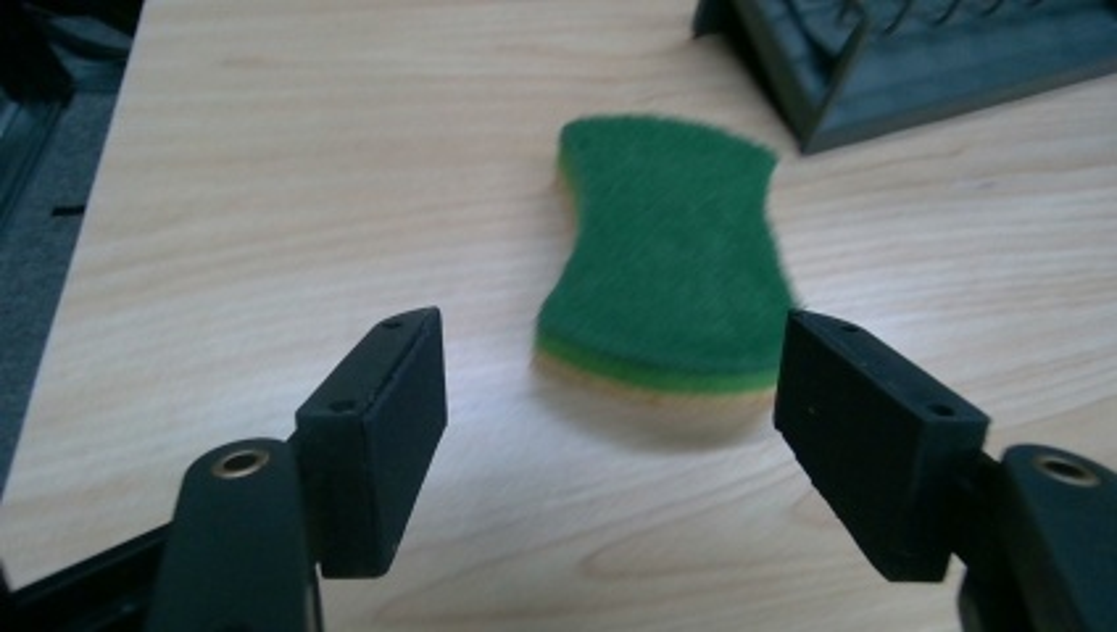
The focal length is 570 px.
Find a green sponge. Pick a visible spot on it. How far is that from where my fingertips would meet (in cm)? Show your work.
Where the fingertips would meet: pixel (607, 354), depth ≈ 11.4 cm
Green sponge: pixel (667, 301), depth ≈ 15.7 cm
Forward = object depth - fingertip depth = 15.7 - 11.4 = 4.3 cm
Right of the fingertips ≈ 2.0 cm
Down from the fingertips ≈ -1.2 cm
Distance = sqrt(forward^2 + right^2 + down^2) = sqrt(4.3^2 + 2.0^2 + (-1.2)^2) = 4.9 cm
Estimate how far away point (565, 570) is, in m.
0.145
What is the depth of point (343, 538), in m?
0.073
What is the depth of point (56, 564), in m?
0.134
